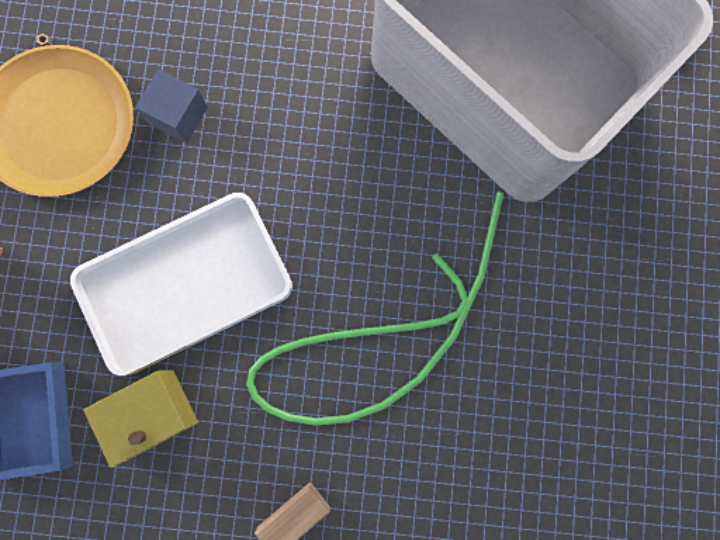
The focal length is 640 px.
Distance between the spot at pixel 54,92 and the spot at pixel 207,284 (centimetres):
22.5
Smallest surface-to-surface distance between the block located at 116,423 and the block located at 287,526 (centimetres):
9.7
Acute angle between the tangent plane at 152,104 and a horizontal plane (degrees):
1
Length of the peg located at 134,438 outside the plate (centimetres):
1.3
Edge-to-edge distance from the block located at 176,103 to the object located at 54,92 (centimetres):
1.0
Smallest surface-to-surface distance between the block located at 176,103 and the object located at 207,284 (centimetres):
6.5
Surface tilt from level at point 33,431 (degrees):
0
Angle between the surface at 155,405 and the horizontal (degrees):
0
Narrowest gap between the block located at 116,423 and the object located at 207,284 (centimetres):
1.2
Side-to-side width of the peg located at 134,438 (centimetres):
1.0
